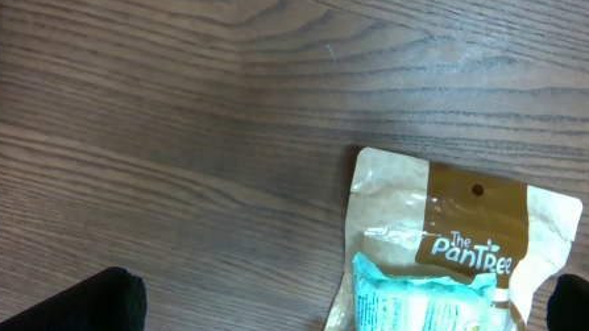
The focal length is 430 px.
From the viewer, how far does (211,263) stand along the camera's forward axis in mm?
301

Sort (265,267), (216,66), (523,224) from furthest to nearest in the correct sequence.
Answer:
(265,267) → (216,66) → (523,224)

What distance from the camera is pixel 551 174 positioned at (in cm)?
26.0

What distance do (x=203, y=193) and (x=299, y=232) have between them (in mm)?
68

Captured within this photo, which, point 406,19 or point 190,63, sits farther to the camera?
point 190,63

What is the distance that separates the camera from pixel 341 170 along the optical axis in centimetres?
27.6

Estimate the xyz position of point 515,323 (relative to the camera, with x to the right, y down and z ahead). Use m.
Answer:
(0.135, 0.097, 0.252)

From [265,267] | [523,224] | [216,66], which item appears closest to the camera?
[523,224]

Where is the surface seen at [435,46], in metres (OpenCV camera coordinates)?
(0.087, -0.073, 0.254)

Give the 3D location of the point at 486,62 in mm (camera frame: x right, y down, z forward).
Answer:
(119, -64, 251)

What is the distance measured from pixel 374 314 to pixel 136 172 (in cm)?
17.7

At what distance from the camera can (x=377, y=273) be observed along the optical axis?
23.5cm

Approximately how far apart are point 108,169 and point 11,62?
0.09m

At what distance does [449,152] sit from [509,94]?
0.169ft

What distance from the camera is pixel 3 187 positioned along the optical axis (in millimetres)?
308

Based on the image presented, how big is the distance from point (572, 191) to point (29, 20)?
1.194 ft

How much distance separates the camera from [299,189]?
0.927 ft

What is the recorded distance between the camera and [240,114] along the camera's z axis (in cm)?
27.8

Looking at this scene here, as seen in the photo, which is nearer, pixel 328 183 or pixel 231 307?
pixel 328 183

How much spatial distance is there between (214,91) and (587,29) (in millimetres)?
235

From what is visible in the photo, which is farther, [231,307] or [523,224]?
[231,307]

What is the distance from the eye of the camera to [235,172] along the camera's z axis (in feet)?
0.94

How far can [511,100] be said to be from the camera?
0.25m
